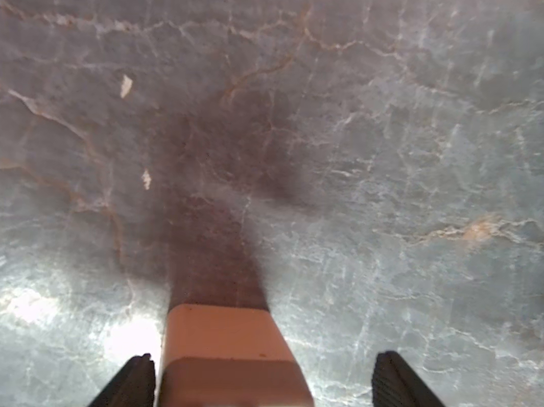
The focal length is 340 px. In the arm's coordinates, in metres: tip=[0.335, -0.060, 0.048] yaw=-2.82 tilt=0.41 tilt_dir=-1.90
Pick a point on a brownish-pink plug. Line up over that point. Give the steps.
Brownish-pink plug: pixel (233, 381)
Spot straight below the gripper: (264, 368)
Error right in the picture ≈ -0.009 m
Error up in the picture ≈ 0.001 m
Picture right, in the arm's axes = (cos(yaw), sin(yaw)) = (cos(-2.82), sin(-2.82)) = (-0.949, -0.316)
Picture up, in the arm's axes = (-sin(yaw), cos(yaw)) = (0.316, -0.949)
Move = error right * picture right + error up * picture up = -0.009 * (-0.949, -0.316) + 0.001 * (0.316, -0.949) = (0.009, 0.002) m
Goal = tip + move = (0.335, -0.060) + (0.009, 0.002) = (0.344, -0.058) m
Distance to move = sqrt(0.009^2 + 0.002^2) = 0.009 m
Lined up before the move (within 0.02 m)? 0.009 < 0.02, so yes
